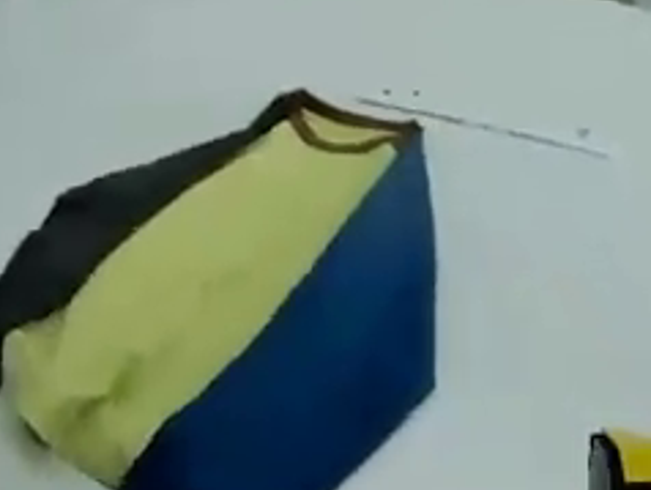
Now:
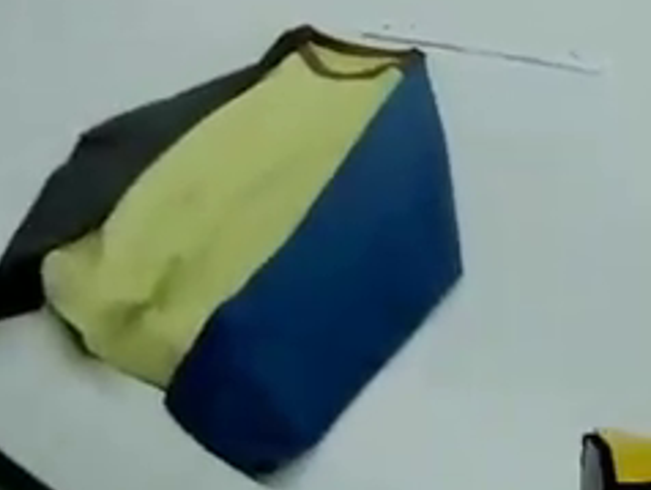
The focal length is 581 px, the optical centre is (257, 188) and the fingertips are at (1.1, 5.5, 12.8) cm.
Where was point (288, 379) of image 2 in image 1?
[243, 489]
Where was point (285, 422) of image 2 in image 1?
out of view
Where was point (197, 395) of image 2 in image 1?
out of view
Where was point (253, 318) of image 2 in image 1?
[211, 425]
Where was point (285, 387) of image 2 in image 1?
out of view
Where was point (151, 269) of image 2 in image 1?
[111, 363]
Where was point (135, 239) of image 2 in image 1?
[97, 327]
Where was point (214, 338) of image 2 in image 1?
[168, 444]
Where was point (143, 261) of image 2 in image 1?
[103, 353]
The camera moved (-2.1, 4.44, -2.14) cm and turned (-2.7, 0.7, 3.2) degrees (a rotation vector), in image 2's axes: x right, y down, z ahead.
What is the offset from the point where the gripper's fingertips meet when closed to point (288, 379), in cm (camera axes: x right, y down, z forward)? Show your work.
In image 1: (243, 489)
Lens distortion: too large to triangulate
Depth: about 29.2 cm
Right of the camera: about 1.6 cm
Down from the camera: about 10.0 cm
Offset = (right, down, depth) - fingertips = (1.6, 10.0, 29.2) - (1.1, 5.5, 12.8) = (0.5, 4.5, 16.4) cm
Is that point where the fingertips would close? no
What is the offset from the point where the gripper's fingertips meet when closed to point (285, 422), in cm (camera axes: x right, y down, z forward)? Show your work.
In image 1: out of view, so can't triangulate
Depth: about 27.5 cm
Right of the camera: about 1.4 cm
Down from the camera: about 11.8 cm
Offset = (right, down, depth) - fingertips = (1.4, 11.8, 27.5) - (1.1, 5.5, 12.8) = (0.3, 6.3, 14.7) cm
Is that point where the fingertips would close? no
